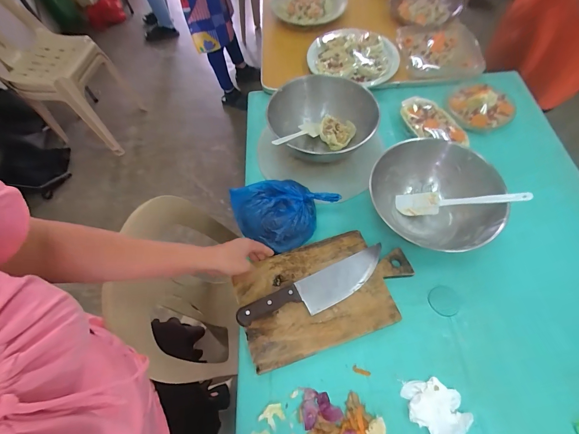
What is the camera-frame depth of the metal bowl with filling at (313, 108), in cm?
64.2
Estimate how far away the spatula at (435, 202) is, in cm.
55.6
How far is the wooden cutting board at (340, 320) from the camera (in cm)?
53.1
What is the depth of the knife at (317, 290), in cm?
51.4
